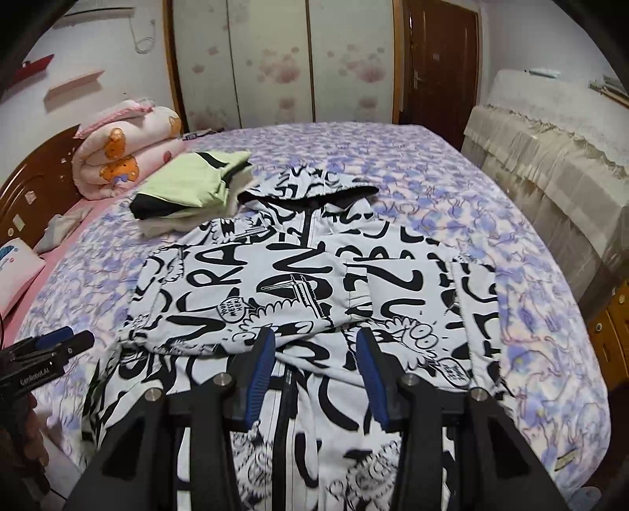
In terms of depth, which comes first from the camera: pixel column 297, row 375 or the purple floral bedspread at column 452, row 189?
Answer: pixel column 297, row 375
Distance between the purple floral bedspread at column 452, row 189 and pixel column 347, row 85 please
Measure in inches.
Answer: 61.9 in
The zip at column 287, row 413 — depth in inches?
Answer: 8.6 in
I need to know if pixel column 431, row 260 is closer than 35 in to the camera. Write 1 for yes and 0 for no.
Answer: 1
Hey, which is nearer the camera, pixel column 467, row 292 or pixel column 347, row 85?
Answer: pixel column 467, row 292
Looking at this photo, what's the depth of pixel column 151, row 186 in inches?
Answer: 18.1 in
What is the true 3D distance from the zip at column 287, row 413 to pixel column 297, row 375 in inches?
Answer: 1.8 in
